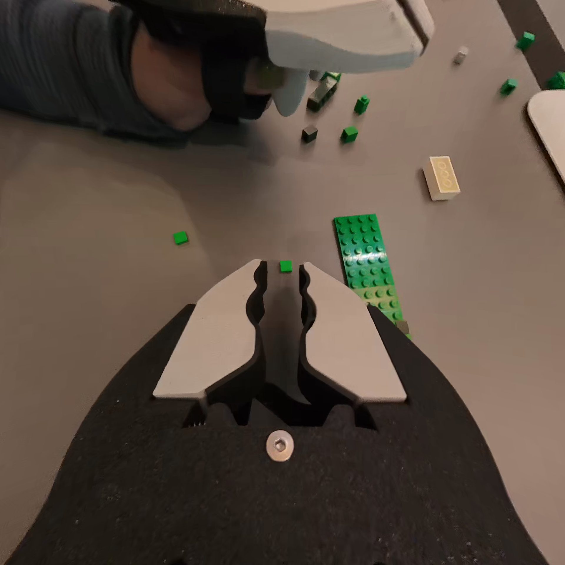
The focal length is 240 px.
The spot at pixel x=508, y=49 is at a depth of 0.24 m.
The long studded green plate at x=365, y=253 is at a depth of 0.17 m.
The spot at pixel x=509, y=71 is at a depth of 0.23 m.
